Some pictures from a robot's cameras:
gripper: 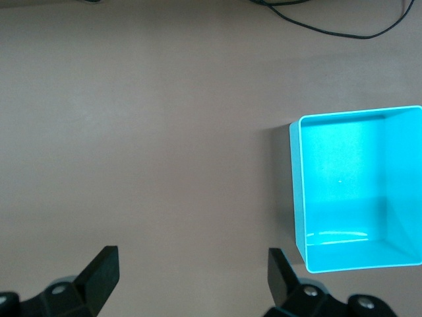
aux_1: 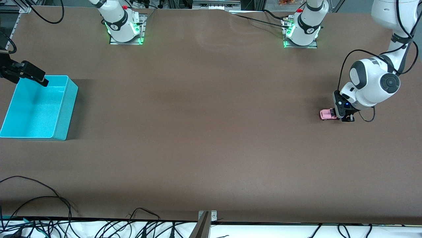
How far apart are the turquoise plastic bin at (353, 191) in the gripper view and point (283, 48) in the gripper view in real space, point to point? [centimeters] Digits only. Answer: 37.0
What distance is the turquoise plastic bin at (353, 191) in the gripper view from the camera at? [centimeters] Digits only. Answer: 60.2
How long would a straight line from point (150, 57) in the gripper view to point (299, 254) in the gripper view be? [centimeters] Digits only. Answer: 58.2
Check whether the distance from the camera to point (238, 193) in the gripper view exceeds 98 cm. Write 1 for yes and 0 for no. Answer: 0
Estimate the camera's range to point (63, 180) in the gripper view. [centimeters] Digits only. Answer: 60.7
